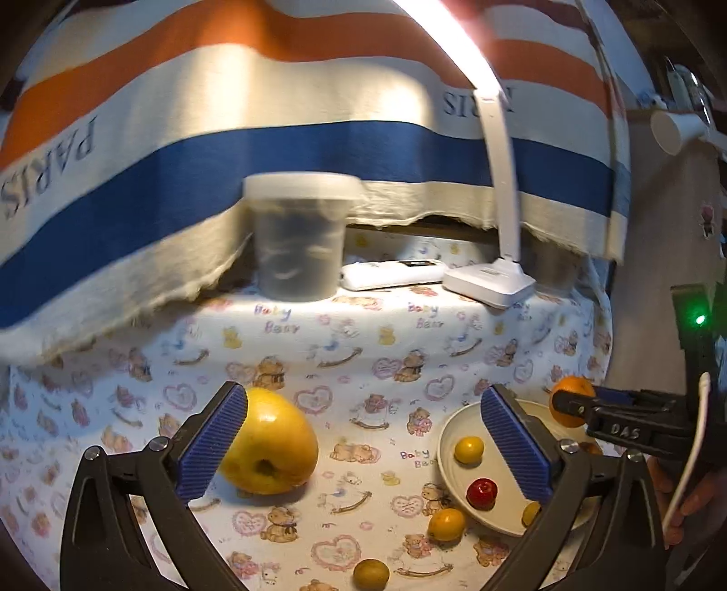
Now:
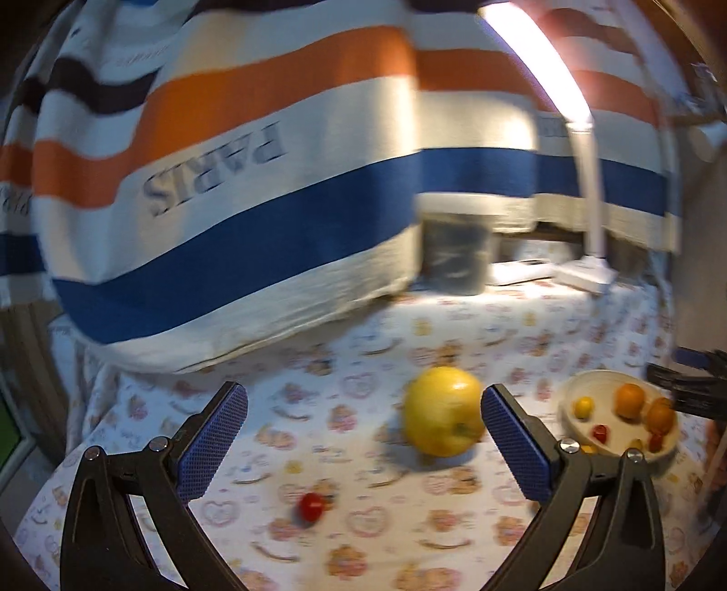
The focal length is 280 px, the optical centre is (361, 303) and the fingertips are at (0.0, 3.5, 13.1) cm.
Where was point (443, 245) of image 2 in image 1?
[268, 239]
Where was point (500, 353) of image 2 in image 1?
[346, 376]
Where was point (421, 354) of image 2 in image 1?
[236, 370]
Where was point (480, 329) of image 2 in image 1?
[310, 346]
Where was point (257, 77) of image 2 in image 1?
[98, 70]
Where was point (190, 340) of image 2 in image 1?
[29, 337]
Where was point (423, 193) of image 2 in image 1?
[246, 177]
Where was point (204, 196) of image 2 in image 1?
[40, 197]
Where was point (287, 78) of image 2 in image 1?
[119, 67]
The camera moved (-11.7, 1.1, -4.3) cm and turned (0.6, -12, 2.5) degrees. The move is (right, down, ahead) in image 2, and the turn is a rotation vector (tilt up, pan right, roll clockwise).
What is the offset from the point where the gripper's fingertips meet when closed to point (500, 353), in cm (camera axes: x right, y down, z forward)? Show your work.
Match in image 1: (346, 376)
Lens distortion: too large to triangulate
Depth: about 28.8 cm
Right of the camera: about 15.8 cm
Down from the camera: about 5.7 cm
From the fingertips = (right, down, depth) - fingertips = (15.8, 5.7, 28.8) - (0.0, 3.5, 13.1) = (15.8, 2.2, 15.7) cm
Between the fingers? no
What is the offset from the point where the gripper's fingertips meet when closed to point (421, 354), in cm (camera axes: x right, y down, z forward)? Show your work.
Match in image 1: (236, 370)
Lens distortion: too large to triangulate
Depth: about 27.7 cm
Right of the camera: about 6.1 cm
Down from the camera: about 5.1 cm
From the fingertips = (right, down, depth) - fingertips = (6.1, 5.1, 27.7) - (0.0, 3.5, 13.1) = (6.1, 1.6, 14.6) cm
Between the fingers? no
